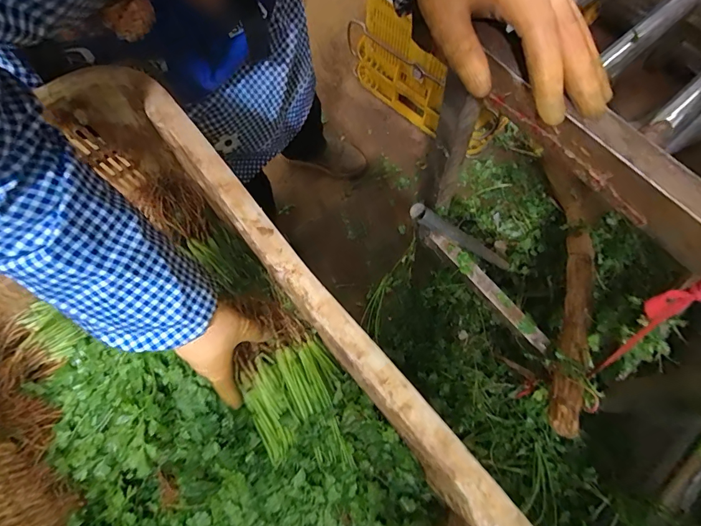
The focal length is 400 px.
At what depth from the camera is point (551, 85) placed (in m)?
0.247

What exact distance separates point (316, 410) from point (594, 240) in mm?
792

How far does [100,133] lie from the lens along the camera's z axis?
0.478m

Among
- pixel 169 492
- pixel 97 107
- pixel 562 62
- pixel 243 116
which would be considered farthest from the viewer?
pixel 243 116

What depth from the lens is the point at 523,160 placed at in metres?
1.151

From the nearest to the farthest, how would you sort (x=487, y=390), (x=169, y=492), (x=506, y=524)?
(x=506, y=524) → (x=169, y=492) → (x=487, y=390)

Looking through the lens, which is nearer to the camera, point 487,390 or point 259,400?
point 259,400

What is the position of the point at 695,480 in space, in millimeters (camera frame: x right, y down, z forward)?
(532, 335, 608)

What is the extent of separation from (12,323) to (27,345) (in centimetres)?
3.7

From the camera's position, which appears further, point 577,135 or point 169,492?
point 169,492

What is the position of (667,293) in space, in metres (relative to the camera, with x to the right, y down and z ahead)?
(0.237, 0.023, 0.293)

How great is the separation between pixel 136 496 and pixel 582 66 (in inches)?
26.07

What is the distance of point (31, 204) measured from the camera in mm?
304

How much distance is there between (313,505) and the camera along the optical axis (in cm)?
49.4

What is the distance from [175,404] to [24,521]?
0.221 m

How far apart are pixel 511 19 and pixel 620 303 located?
998 mm

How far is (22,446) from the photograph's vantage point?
56.9 centimetres

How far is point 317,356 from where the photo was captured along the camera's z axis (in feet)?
1.757

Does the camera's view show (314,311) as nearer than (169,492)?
Yes

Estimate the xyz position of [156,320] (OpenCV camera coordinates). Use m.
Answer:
(-0.185, 0.054, 0.389)

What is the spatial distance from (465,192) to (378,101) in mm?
396

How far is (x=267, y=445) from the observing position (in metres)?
0.529

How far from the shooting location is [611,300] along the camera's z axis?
39.89 inches
